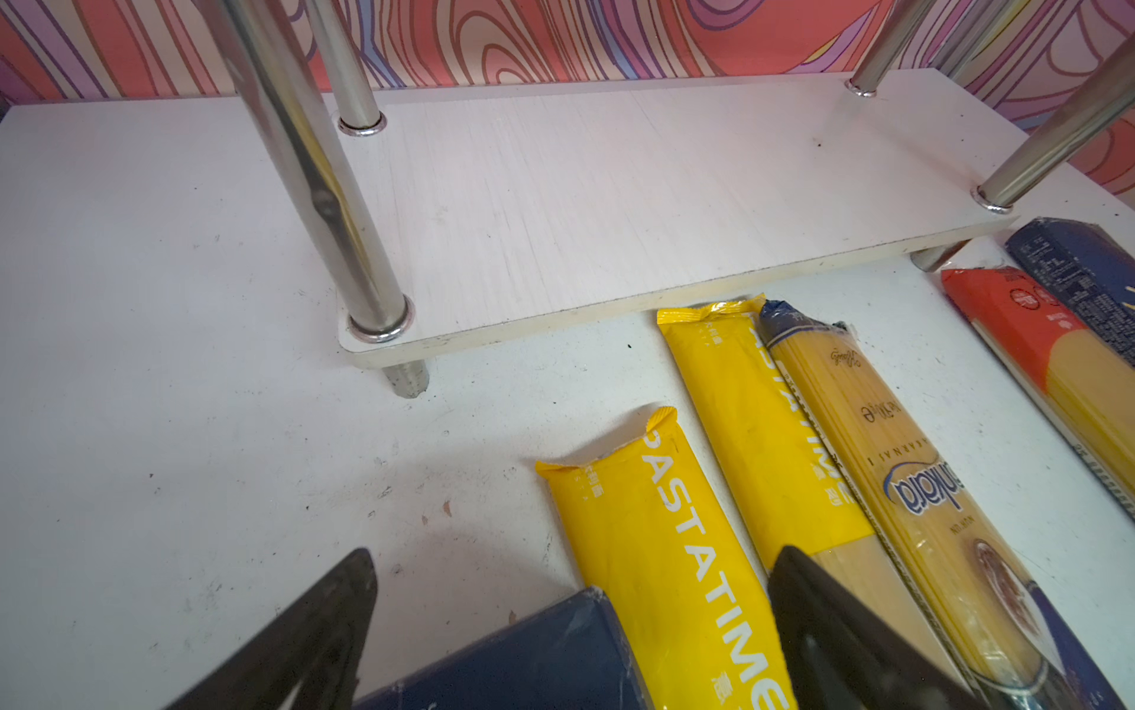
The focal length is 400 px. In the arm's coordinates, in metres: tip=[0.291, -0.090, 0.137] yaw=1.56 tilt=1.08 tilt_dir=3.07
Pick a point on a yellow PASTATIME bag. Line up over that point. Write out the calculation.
Yellow PASTATIME bag: at (790, 491)
Going straight down, the gripper lands at: (549, 598)
Gap right in the picture ≈ 0.132 m
Gap up in the picture ≈ 0.050 m
Picture right, in the arm's axes = (cos(yaw), sin(yaw)) = (cos(1.56), sin(1.56)) = (0.011, 1.000)
Picture up, in the arm's axes = (-sin(yaw), cos(yaw)) = (-1.000, 0.011)
Move = gap right · picture right + gap up · picture up = 0.132 · (0.011, 1.000) + 0.050 · (-1.000, 0.011) = (-0.049, 0.133) m
Goal = tip + move = (0.291, -0.090) + (-0.049, 0.133) = (0.242, 0.043) m
Length of the move = √((-0.049)² + 0.133²) = 0.142 m
Lined up before the move (within 0.02 m)? 0.142 ≥ 0.02, so no
